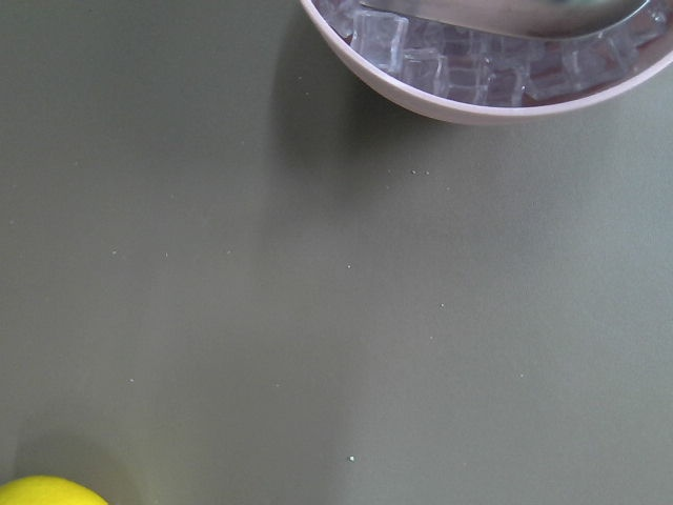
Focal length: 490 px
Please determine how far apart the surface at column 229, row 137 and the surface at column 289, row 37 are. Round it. Approximately 7 cm.
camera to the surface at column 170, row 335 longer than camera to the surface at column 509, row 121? Yes.
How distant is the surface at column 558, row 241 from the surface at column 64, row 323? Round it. Approximately 30 cm.
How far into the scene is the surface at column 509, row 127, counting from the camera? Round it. Approximately 29 cm.
